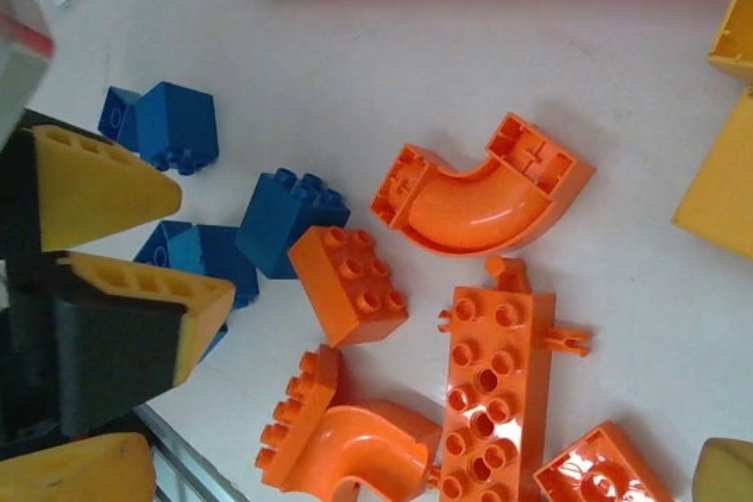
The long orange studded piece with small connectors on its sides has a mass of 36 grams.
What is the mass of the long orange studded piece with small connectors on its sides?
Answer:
36 grams
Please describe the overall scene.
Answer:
Several plastic toy building pieces are scattered on a pale surface, grouped loosely by colour. Blue blocks lie towards the left, orange pieces of various shapes occupy the middle, and yellow pieces appear at the right edge. Parts of a black and yellow gripper extend into view from the left.
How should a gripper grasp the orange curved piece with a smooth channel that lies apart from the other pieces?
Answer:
Grip one of its square ends firmly.
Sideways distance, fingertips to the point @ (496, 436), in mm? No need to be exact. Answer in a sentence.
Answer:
Measured sideways from the fingers, the position of the point @ (496, 436) is 26 millimetres right.
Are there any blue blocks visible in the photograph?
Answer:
Yes, there are blue blocks in view.
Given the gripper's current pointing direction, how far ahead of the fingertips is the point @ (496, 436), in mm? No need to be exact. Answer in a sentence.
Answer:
Looking down the gripper's axis, the fingertips are behind the point @ (496, 436) by 75 millimetres.
